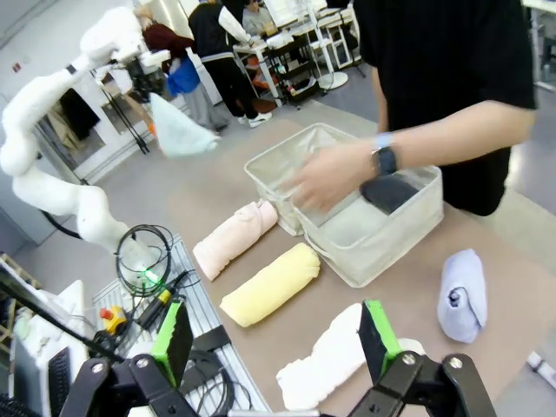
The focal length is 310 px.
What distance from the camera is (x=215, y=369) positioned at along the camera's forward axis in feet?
2.50

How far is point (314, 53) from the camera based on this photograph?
10.238 ft

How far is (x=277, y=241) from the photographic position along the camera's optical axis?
81.3cm

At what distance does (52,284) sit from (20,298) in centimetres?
302.0

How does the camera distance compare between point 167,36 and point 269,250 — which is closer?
point 269,250

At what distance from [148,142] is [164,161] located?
0.88 m

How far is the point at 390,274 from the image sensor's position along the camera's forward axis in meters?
0.63

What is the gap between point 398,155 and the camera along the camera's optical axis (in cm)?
46.0

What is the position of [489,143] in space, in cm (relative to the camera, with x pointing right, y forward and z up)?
(34.6, 42.8, 11.6)

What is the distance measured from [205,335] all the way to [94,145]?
408.7 centimetres

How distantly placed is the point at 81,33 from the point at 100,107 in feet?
3.62

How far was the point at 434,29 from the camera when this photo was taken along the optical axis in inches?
18.92

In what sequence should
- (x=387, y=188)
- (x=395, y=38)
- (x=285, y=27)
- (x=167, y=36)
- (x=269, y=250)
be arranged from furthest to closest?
(x=285, y=27) > (x=167, y=36) > (x=269, y=250) > (x=387, y=188) > (x=395, y=38)

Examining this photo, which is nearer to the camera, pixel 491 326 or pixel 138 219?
pixel 491 326

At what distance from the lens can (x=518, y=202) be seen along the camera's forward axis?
4.990ft

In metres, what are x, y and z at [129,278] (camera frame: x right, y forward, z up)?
(-0.530, 1.016, -0.226)

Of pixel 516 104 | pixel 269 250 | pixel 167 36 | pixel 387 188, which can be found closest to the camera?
pixel 516 104

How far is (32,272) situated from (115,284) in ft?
10.61

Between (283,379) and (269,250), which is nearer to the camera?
(283,379)

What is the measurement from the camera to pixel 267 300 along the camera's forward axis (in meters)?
0.64

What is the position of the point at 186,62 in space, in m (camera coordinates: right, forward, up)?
(-0.948, 2.886, 1.563)

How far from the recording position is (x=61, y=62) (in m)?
3.09

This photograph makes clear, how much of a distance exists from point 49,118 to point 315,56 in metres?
3.47
